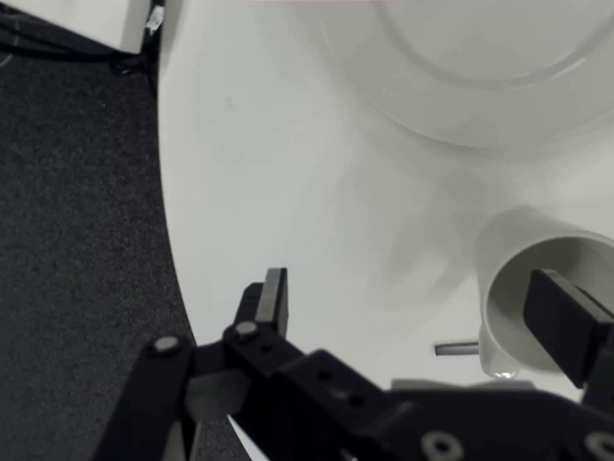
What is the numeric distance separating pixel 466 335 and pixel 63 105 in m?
1.213

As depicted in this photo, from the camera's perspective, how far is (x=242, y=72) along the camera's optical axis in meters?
0.348

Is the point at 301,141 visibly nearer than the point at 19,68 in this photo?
Yes

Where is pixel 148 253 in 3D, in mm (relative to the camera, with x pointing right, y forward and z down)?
(-457, 1273, 65)

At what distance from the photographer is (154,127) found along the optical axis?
115.6cm

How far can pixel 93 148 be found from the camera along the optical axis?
1.211 meters

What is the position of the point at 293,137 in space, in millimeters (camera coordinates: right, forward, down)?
(-11, 354, -75)

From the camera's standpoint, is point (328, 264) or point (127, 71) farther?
point (127, 71)

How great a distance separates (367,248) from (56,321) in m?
1.378

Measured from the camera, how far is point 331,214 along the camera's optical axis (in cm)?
36.6

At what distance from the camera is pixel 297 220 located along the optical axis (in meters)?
0.373

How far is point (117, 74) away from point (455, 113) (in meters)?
1.068

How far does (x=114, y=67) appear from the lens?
3.695 feet

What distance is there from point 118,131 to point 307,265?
987 millimetres

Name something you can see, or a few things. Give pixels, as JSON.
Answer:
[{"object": "mug", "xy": [561, 253]}]

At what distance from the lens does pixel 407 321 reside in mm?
379

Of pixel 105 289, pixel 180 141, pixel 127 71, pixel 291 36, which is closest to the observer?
pixel 291 36

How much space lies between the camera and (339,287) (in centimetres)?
38.3
